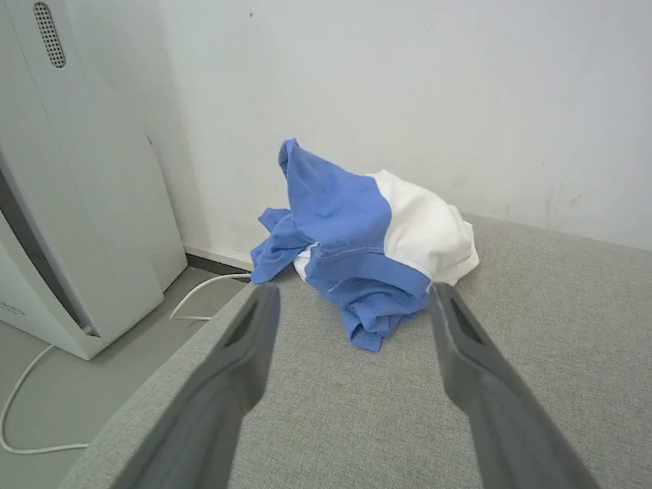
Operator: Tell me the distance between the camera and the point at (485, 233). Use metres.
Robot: Estimated at 0.418 m.
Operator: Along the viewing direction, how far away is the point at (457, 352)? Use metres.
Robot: I'd say 0.077 m.
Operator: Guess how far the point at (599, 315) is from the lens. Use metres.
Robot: Approximately 0.287 m.
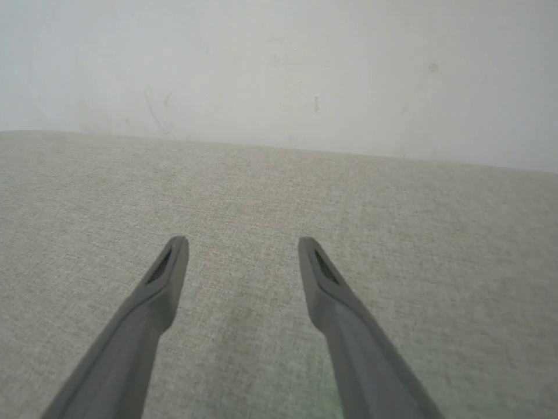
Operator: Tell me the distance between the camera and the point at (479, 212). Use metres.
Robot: Estimated at 0.204 m.
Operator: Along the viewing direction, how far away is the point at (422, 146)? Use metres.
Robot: I'd say 0.387 m.
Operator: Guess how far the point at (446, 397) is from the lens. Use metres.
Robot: Approximately 0.109 m.
